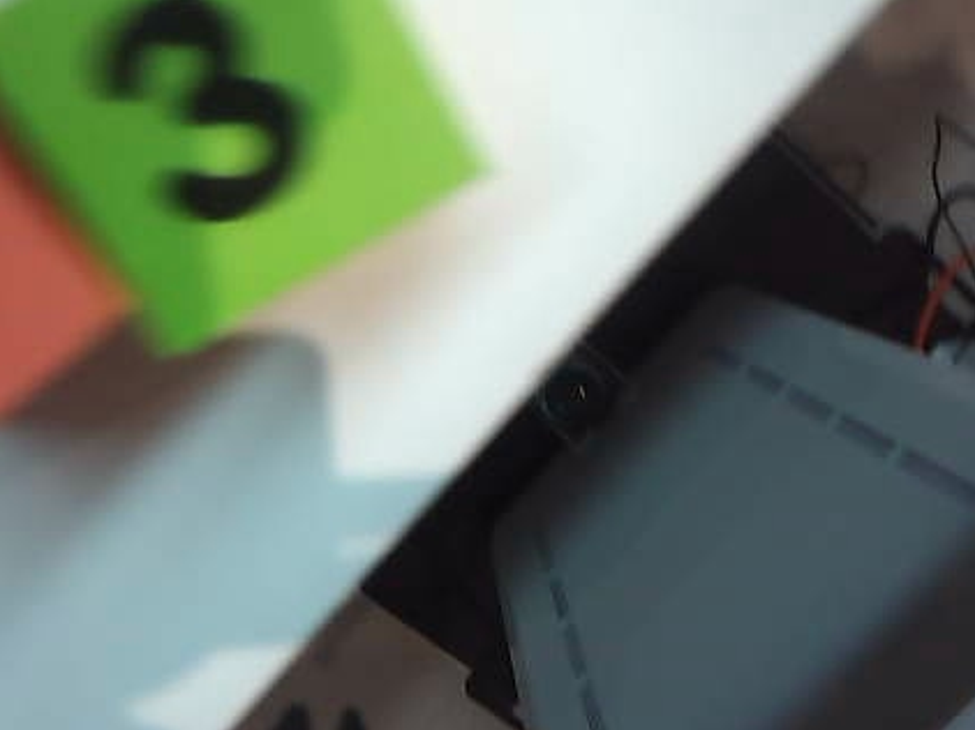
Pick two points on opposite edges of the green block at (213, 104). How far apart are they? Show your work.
Physical size ≈ 4.8 cm
Endpoints: (62, 197), (386, 0)
Apparent size = √((386 - 62)² + (197 - 0)²) = 379 px
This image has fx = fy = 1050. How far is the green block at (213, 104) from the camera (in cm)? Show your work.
Depth = focal length · physical size / apparent size = 1050 · 4.8 / 379 = 13.3 cm
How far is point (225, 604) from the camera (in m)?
0.207
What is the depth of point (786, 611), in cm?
50.7
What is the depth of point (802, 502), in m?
0.558
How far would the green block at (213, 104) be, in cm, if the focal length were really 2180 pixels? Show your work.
Depth = focal length · physical size / apparent size = 2180 · 4.8 / 379 = 27.6 cm
